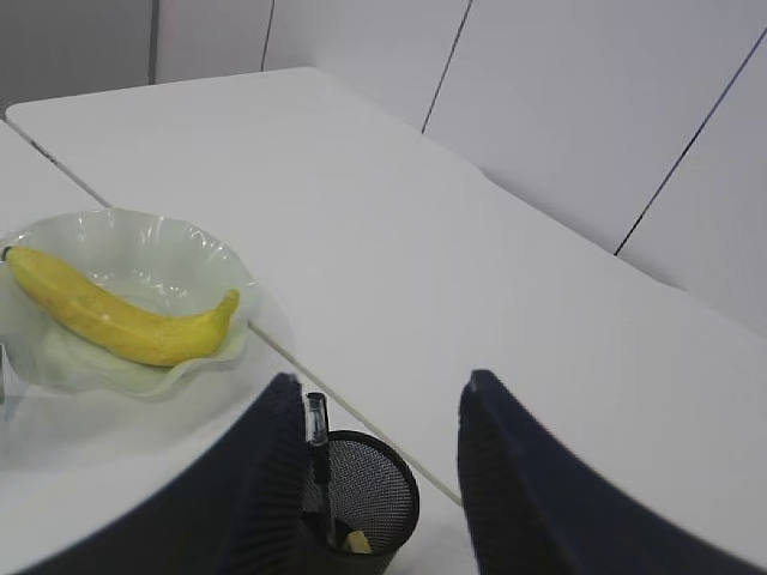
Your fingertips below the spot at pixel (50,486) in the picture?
no

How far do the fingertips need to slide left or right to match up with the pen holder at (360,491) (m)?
0.011 metres to the left

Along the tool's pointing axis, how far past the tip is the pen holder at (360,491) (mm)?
206 millimetres

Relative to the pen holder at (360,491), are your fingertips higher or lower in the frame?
higher

